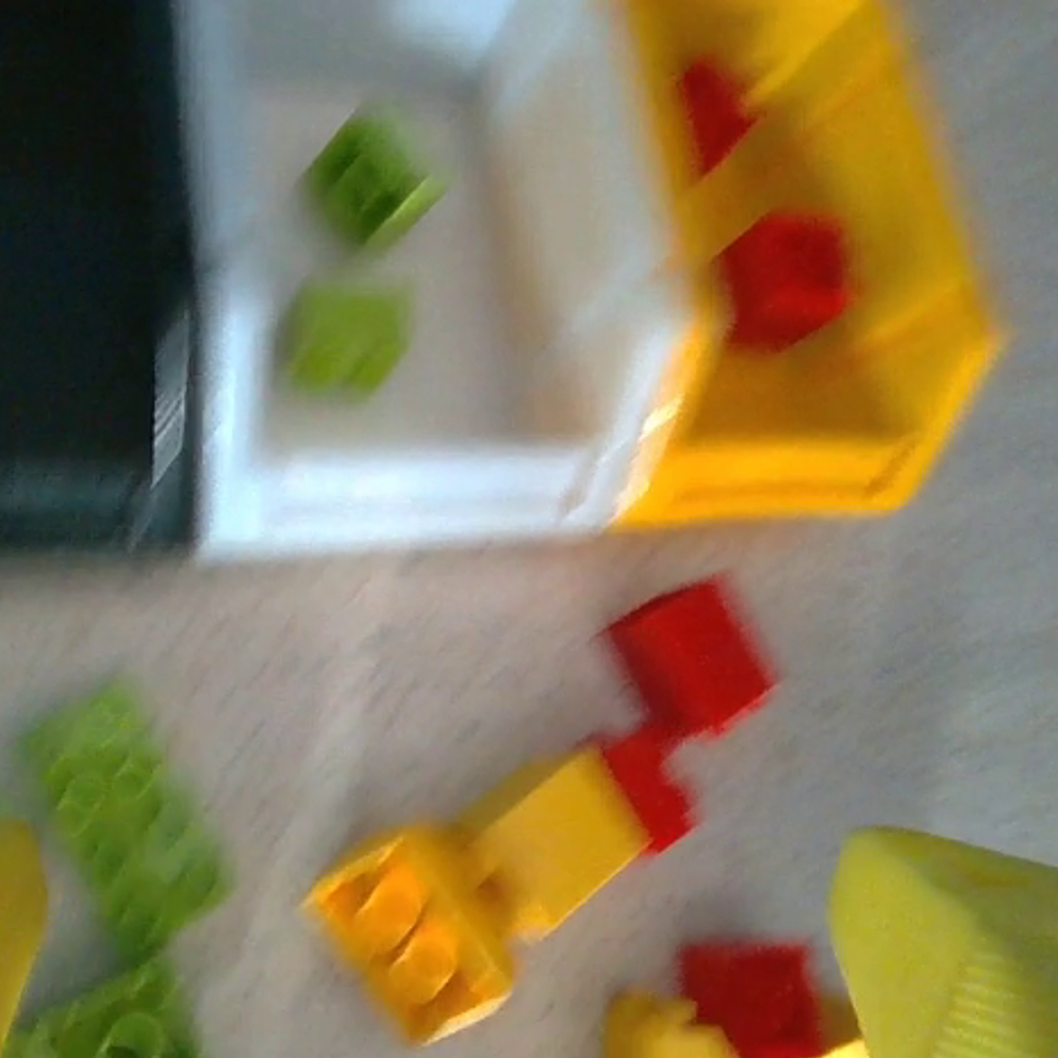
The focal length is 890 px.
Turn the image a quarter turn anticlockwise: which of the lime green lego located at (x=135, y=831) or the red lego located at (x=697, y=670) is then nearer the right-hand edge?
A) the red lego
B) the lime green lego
B) the lime green lego
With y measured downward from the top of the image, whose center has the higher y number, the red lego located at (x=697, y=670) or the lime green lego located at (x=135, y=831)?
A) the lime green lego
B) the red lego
A) the lime green lego
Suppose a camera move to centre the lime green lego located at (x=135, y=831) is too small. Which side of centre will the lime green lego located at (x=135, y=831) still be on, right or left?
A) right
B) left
B) left
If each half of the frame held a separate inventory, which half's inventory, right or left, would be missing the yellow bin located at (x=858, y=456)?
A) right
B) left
B) left
